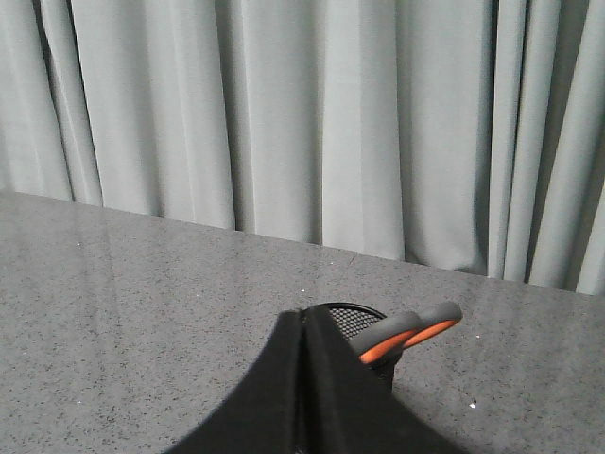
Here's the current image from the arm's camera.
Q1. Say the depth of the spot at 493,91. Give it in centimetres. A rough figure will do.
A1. 60 cm

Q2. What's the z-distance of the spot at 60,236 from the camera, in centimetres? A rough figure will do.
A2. 73 cm

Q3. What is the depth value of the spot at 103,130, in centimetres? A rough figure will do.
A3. 80 cm

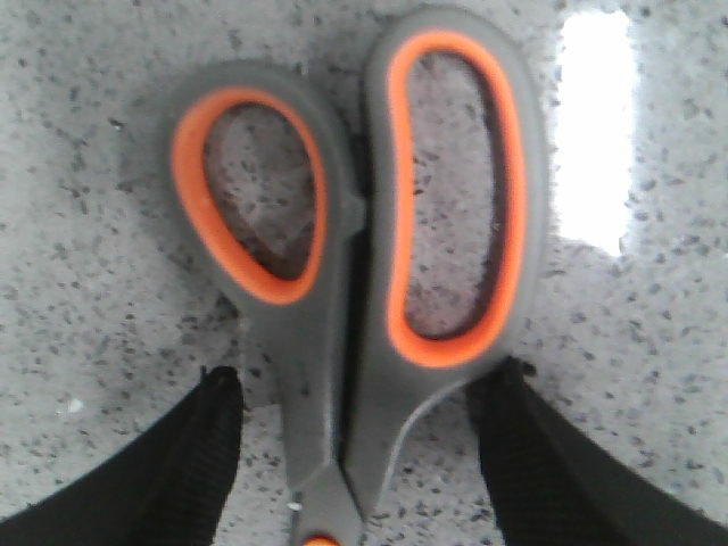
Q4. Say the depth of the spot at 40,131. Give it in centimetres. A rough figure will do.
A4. 13 cm

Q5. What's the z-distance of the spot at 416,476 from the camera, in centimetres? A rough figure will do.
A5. 13 cm

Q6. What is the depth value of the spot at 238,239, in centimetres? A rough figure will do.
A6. 13 cm

